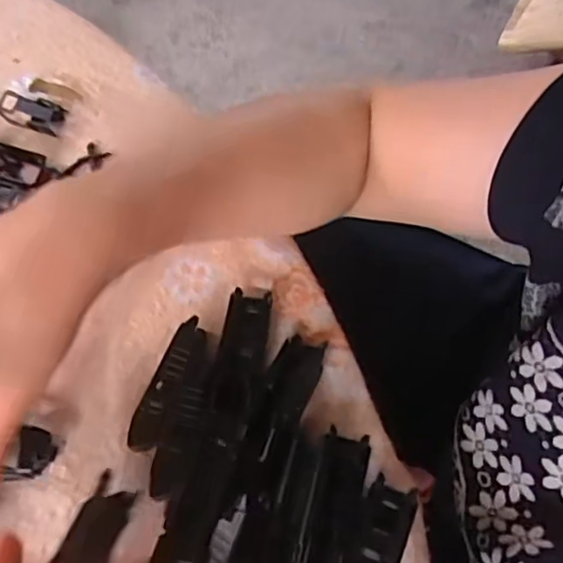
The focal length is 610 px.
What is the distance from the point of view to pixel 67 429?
30.6 cm

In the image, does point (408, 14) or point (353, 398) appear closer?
point (353, 398)

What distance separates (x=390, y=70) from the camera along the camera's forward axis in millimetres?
1425

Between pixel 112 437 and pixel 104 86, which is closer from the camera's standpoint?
pixel 112 437

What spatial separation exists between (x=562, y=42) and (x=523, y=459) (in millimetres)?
1186

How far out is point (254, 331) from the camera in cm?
32.4

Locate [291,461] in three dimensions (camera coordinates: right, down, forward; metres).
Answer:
(0.004, 0.080, 0.276)

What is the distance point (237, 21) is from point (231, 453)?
47.59 inches

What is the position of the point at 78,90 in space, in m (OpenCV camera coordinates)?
(-0.131, -0.123, 0.397)

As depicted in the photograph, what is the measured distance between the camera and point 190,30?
1298 mm

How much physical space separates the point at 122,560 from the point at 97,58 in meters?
0.306

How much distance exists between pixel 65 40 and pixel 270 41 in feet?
3.317

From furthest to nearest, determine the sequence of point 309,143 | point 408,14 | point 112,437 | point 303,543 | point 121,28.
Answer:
point 408,14 → point 121,28 → point 309,143 → point 112,437 → point 303,543

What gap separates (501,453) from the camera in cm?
34.0

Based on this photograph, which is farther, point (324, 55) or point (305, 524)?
point (324, 55)

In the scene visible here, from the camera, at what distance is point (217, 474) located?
27.7 centimetres

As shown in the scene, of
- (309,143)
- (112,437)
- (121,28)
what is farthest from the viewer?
(121,28)

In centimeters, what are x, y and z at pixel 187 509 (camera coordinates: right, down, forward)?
(-4.1, 10.0, 27.4)

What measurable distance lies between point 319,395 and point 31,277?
0.151 metres

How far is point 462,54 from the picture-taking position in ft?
4.822

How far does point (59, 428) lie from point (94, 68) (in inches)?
9.20

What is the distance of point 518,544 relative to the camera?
307 millimetres

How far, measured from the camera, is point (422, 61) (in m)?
1.435
